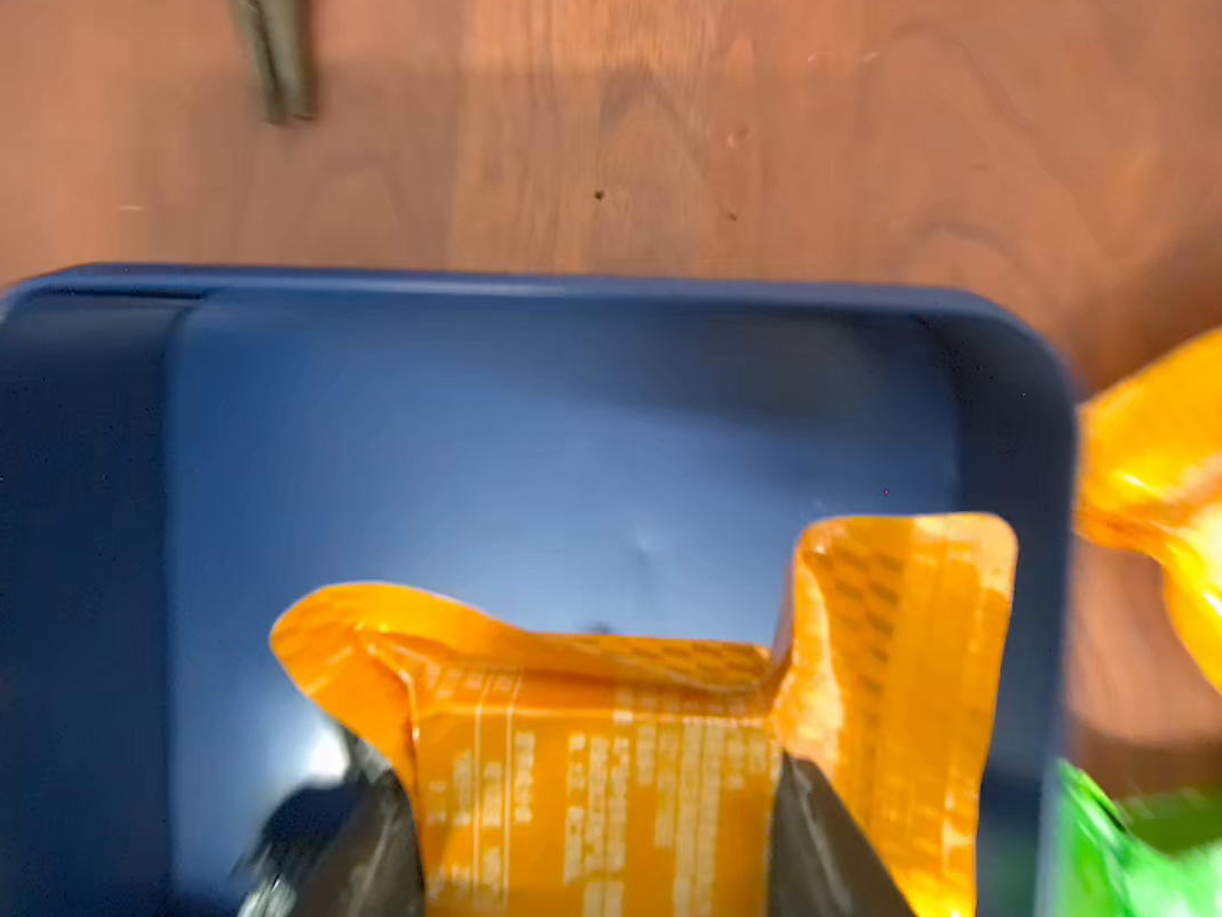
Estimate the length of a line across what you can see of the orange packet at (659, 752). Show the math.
Actual size ≈ 6.9 cm
Opposite edges: (383, 755), (987, 750)
Apparent size = √((987 - 383)² + (755 - 750)²) = 604 px
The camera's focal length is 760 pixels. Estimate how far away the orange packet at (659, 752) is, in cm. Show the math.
Distance = focal length × actual size / apparent size = 760 × 6.9 / 604 = 8.7 cm
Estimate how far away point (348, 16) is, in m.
0.180
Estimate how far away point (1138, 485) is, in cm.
15.6
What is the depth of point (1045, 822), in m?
0.119
